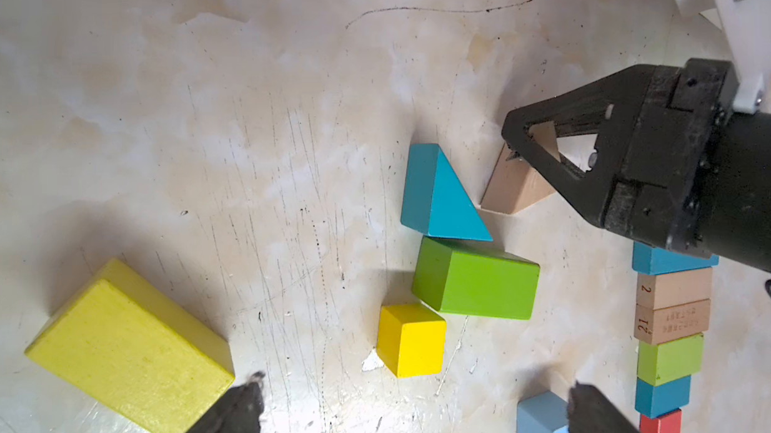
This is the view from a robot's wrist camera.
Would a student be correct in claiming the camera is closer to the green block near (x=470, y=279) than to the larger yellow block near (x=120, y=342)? no
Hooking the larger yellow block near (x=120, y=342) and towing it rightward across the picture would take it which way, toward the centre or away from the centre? toward the centre
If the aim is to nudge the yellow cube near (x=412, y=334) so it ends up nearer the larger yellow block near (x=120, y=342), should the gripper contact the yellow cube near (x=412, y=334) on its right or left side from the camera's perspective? right
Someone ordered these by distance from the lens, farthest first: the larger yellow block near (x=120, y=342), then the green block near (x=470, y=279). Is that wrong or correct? wrong
